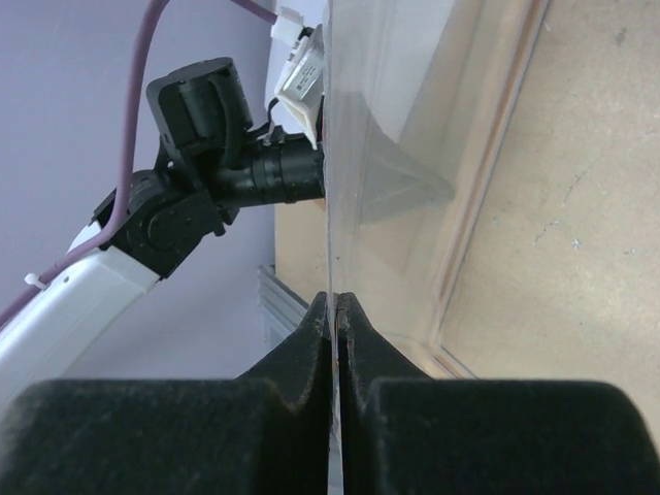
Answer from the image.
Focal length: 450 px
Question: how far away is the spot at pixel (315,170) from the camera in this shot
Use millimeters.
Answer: roughly 350 millimeters

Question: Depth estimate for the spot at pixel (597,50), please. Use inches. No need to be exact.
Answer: roughly 11 inches

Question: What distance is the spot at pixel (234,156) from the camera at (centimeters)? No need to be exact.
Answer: roughly 36 centimeters

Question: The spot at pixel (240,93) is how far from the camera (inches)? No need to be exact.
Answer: roughly 14 inches

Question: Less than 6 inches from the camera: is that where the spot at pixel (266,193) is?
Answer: no

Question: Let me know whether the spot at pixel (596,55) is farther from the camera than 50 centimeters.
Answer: no

